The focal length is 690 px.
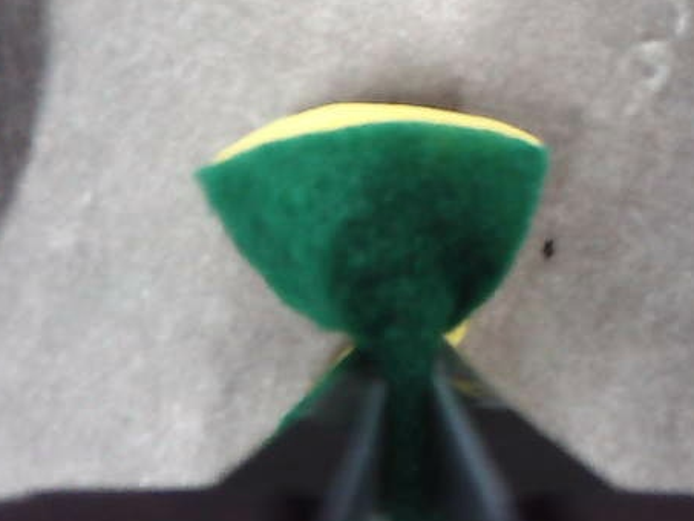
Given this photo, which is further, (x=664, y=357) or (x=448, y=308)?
(x=664, y=357)

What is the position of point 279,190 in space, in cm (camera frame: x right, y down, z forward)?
(-1.3, -1.4, 13.6)

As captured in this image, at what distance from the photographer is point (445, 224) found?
0.414ft

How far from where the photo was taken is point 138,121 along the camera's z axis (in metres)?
0.16

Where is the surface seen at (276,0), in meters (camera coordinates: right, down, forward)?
(-0.016, -0.058, 0.155)

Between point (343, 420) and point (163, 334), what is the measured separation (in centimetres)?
7.5

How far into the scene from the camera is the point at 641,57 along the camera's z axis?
0.14 metres

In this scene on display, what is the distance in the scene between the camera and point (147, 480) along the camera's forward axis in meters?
0.16

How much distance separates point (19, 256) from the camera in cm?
16.6

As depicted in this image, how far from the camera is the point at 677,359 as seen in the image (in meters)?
0.14

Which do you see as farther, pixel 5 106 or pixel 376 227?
pixel 5 106

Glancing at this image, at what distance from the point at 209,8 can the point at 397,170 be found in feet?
0.21

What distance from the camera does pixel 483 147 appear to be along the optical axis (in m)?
0.13

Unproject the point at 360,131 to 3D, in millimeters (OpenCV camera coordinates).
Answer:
(3, -25, 133)

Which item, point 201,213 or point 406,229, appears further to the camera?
point 201,213

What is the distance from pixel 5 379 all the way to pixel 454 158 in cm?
11.4

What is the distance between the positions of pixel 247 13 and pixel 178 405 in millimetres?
90

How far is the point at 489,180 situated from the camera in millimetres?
131

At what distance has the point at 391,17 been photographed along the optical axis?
0.15 m

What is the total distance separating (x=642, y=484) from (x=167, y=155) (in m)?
0.13
